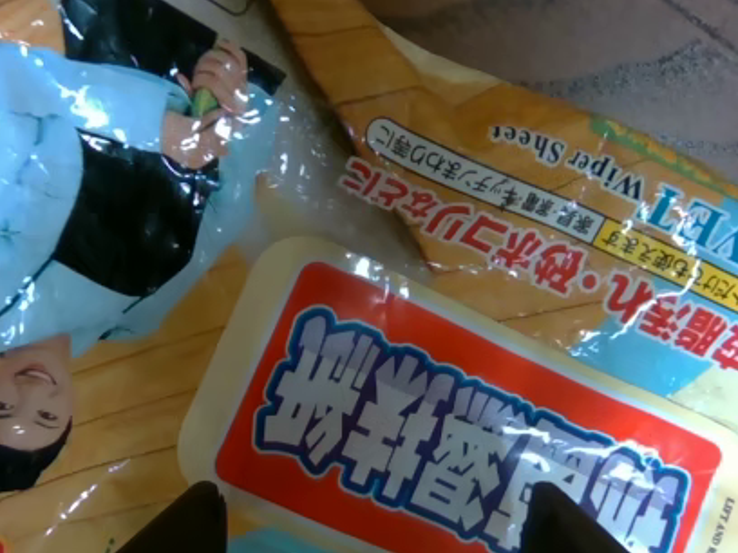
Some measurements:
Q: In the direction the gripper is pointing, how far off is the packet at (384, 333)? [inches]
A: approx. 0.8 inches
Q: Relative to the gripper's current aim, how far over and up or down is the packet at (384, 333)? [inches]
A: right by 0.2 inches and up by 0.9 inches
